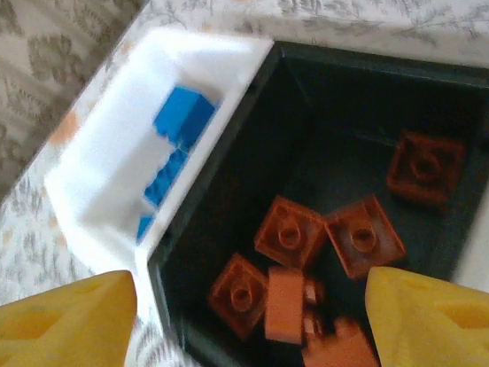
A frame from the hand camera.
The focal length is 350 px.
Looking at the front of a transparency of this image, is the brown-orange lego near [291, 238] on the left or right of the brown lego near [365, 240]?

Left

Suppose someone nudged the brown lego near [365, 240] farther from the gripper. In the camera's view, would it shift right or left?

Right

